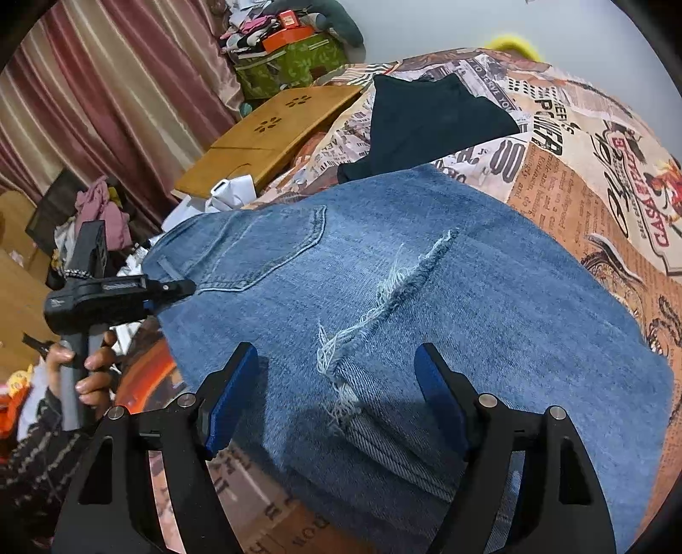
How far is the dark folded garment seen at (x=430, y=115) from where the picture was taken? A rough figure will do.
34 cm

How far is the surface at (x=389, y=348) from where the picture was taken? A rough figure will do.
12 cm

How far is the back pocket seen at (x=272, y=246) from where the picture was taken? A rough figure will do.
19 cm

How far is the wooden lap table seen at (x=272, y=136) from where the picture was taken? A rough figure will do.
54 cm

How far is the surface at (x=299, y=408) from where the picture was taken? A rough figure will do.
11 cm

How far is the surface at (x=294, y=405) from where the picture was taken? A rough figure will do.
11 cm

